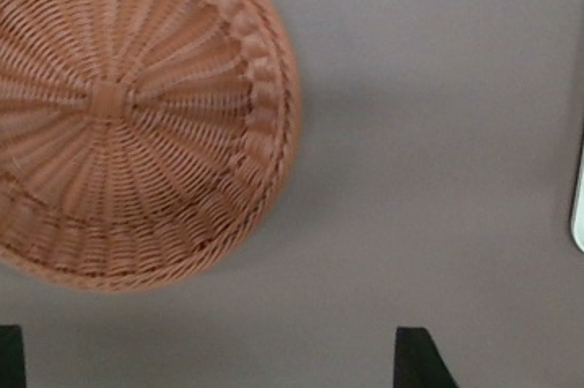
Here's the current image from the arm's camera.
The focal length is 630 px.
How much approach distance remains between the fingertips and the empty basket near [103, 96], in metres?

Estimated 0.343 m.

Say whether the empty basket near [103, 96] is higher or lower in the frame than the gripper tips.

In the frame, the empty basket near [103, 96] appears higher than the gripper tips.

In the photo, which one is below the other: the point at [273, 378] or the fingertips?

In the photo, the point at [273, 378] is below the fingertips.

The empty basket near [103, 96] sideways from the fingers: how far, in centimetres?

11.0 cm to the left to line up with the empty basket near [103, 96].

